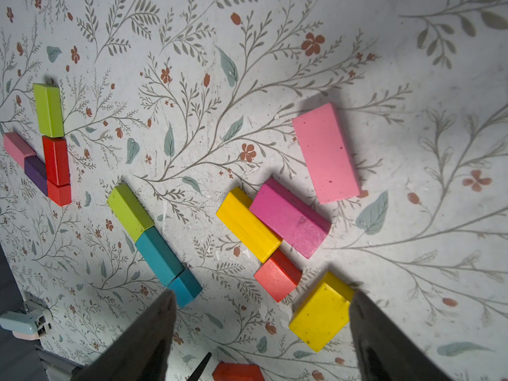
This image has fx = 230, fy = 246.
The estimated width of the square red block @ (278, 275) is 0.033 metres.
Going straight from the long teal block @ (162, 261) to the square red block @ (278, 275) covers 0.141 metres.
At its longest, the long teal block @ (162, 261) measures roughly 0.059 metres.
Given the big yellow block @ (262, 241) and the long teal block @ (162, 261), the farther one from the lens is the long teal block.
